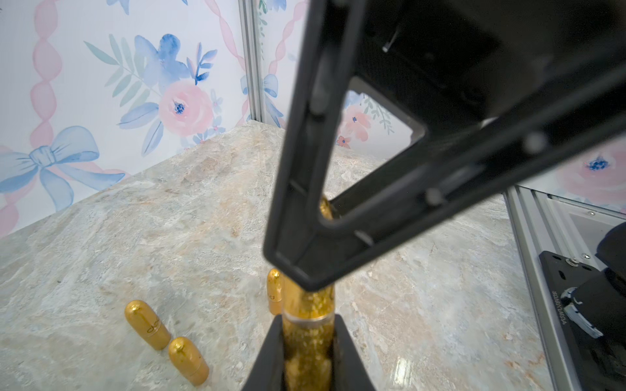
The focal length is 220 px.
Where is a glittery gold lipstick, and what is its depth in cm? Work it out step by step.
Pixel: (306, 352)
Opposite edges: (283, 333), (334, 332)
Apparent size = √((334 − 283)² + (333 − 332)²) = 51 px
Real size ≈ 1.7 cm
Distance = focal length × real size ÷ apparent size = 220 × 1.7 ÷ 51 = 7.3 cm
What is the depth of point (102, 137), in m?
0.418
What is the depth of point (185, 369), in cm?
19.0
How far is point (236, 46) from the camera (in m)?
0.605
